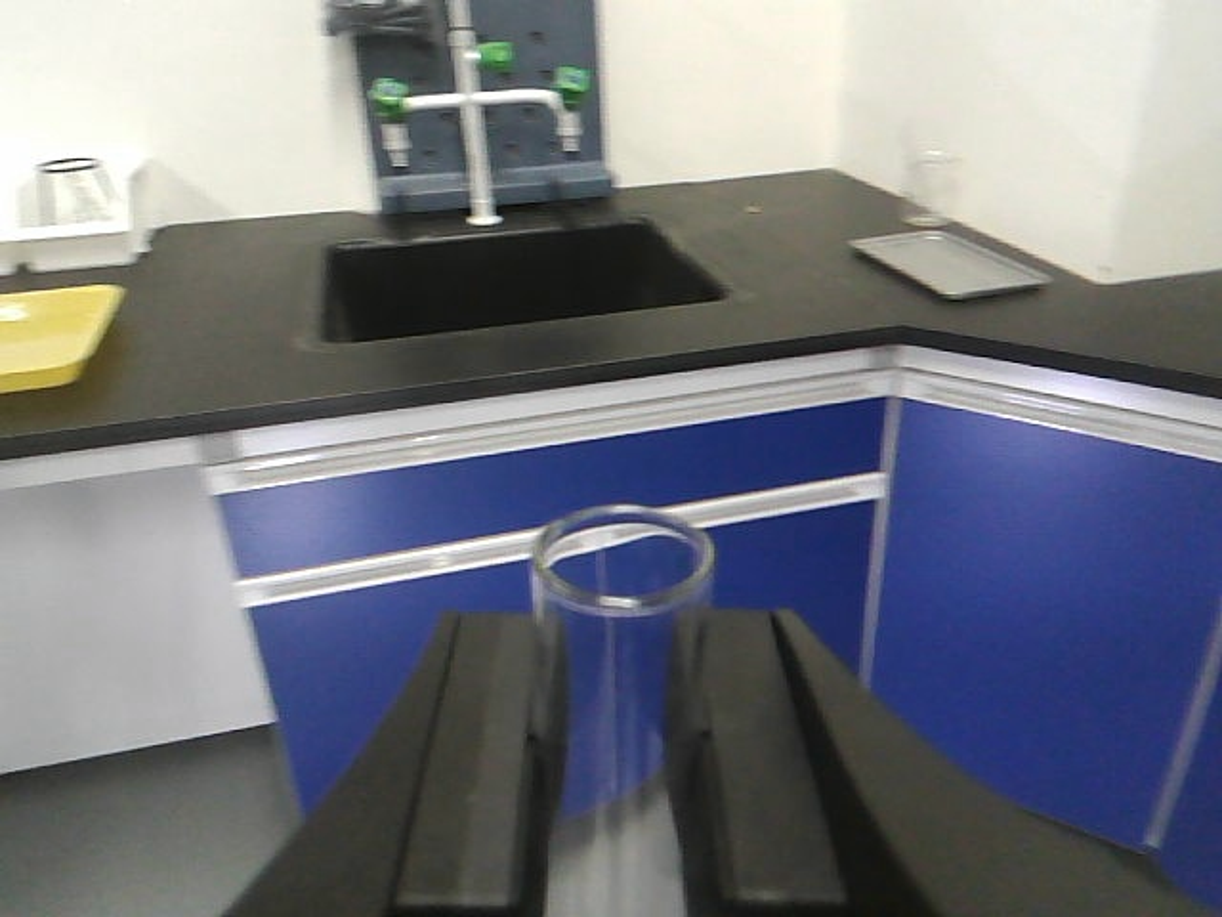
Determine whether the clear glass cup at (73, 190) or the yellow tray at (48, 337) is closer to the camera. yellow tray
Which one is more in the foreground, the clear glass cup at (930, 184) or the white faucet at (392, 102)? white faucet
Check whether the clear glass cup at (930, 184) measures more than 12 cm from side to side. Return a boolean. False
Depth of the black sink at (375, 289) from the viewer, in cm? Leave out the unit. 145.8
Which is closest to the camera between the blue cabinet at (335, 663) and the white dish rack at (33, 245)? blue cabinet
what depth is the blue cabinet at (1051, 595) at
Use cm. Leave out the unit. 117.1
